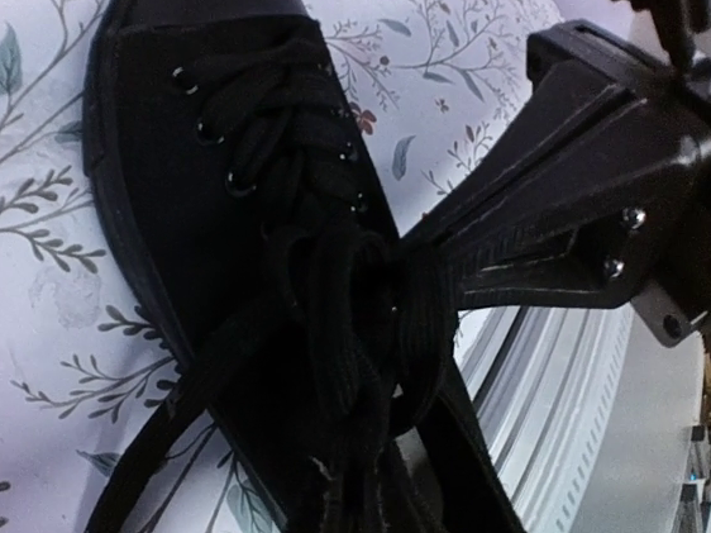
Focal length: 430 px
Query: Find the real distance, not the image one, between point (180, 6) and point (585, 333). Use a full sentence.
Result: Taking depth into account, point (180, 6) and point (585, 333) are 31.7 centimeters apart.
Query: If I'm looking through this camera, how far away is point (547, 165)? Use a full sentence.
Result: The distance from the camera to point (547, 165) comes out to 9.3 centimeters.
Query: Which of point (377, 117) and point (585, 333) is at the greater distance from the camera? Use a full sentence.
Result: Comparing how far point (377, 117) and point (585, 333) are from the camera, the farther is point (585, 333).
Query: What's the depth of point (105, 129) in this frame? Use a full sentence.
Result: The range from the camera to point (105, 129) is 9.8 centimeters.
